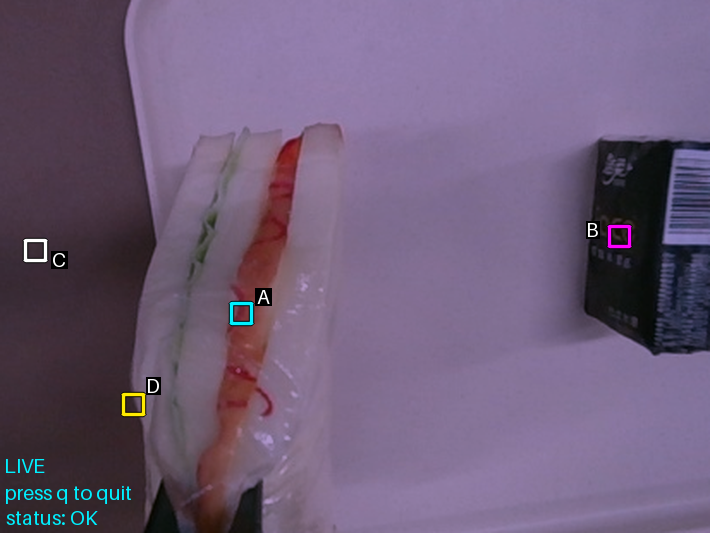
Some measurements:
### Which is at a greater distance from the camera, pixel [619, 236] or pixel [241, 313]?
pixel [619, 236]

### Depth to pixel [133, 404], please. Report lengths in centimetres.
27.8 cm

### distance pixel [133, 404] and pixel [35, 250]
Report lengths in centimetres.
7.6 cm

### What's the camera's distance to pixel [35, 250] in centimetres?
26.1 cm

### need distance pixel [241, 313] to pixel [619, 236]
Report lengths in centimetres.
16.4 cm

